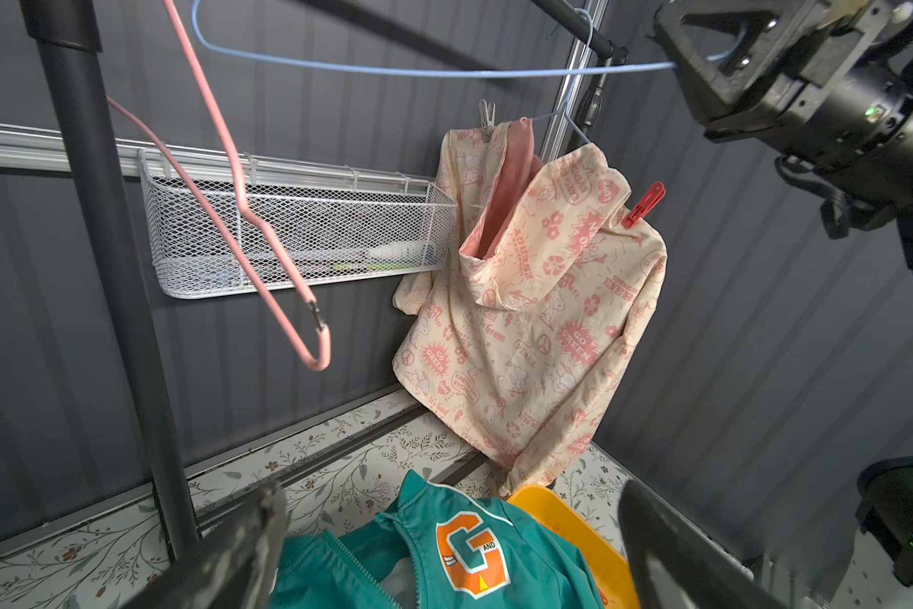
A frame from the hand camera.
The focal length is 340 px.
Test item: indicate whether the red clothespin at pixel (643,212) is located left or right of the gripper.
Right.
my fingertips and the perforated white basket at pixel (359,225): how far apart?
41.3 cm.
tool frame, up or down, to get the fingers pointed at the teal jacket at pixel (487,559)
Down.
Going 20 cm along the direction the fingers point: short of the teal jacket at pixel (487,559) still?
No.
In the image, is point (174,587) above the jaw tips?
No.
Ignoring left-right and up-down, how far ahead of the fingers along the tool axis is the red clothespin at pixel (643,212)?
35.0 cm.
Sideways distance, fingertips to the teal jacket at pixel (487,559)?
4.1 cm right.
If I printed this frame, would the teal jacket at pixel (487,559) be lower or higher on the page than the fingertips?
Lower.
